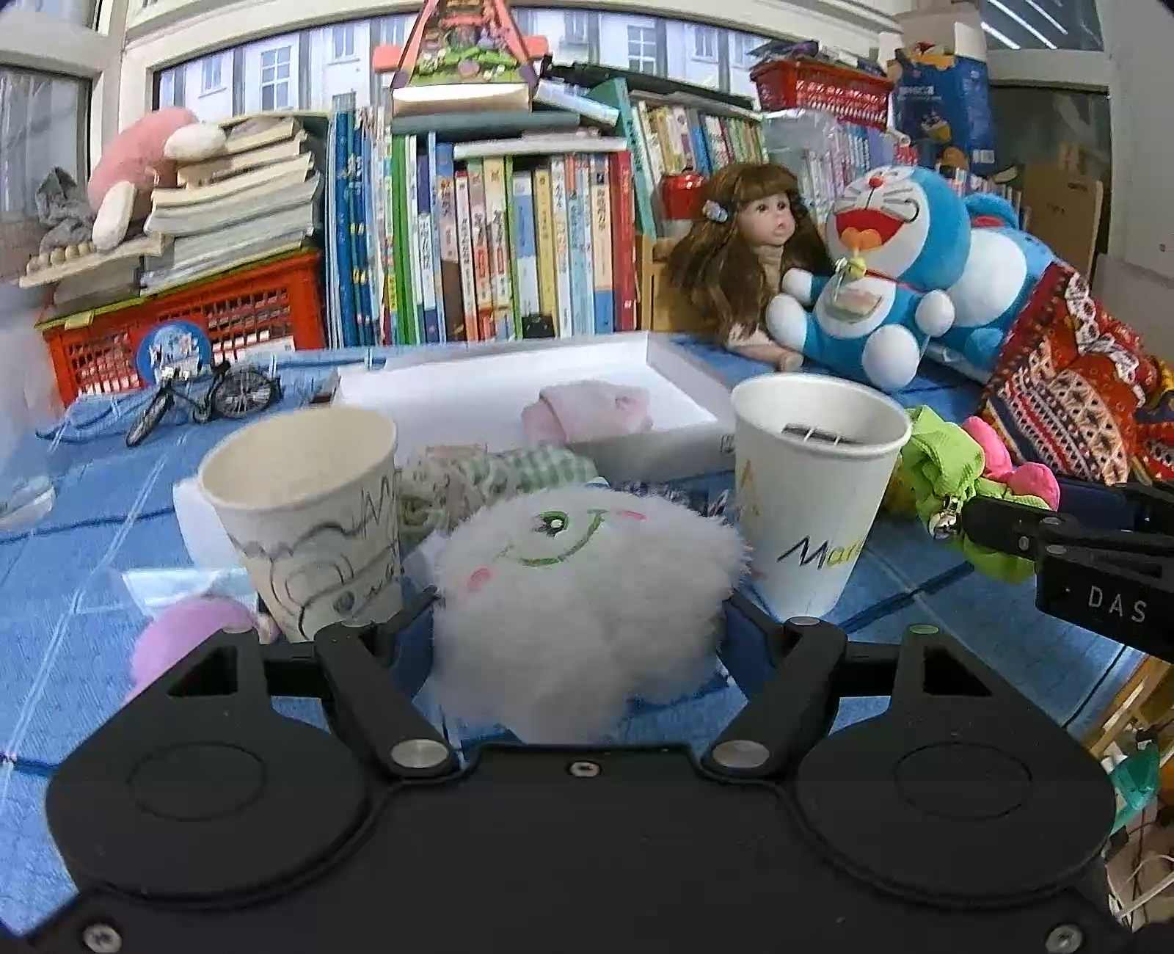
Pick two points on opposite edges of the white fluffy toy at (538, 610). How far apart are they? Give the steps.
Physical size ~ 6.8 cm
Edge pixels: (438, 595), (715, 637)
Size in the image = sqrt((715 - 438)**2 + (637 - 595)**2) = 280 px
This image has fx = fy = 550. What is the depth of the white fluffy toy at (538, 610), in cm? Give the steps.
Depth = focal length * physical size / size in the image = 550 * 6.8 / 280 = 13.4 cm
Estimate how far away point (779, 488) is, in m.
0.190
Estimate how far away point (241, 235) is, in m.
0.435
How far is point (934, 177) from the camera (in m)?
0.392
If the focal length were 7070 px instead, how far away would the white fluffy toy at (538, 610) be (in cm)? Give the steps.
Depth = focal length * physical size / size in the image = 7070 * 6.8 / 280 = 171.7 cm
